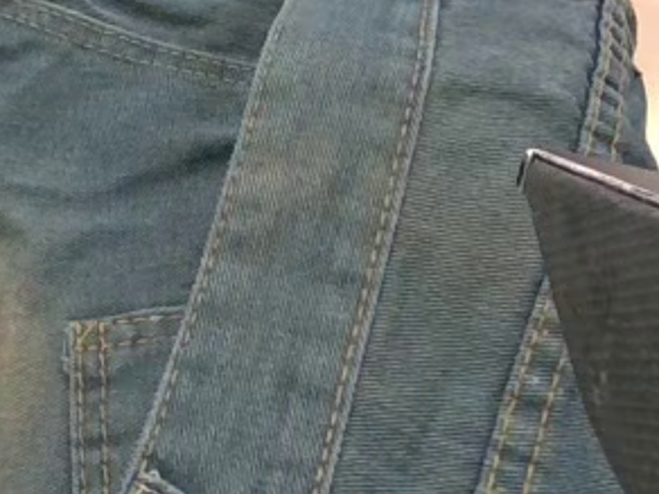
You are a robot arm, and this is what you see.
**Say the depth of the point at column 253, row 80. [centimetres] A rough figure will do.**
about 25 cm

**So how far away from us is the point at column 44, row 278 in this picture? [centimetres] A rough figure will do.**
about 24 cm

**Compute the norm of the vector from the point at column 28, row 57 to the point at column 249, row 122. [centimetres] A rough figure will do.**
about 8 cm

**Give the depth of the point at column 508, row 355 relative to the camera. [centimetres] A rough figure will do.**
about 23 cm

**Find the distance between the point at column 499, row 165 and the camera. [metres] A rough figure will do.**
about 0.25 m

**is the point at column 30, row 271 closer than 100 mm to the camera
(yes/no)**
no

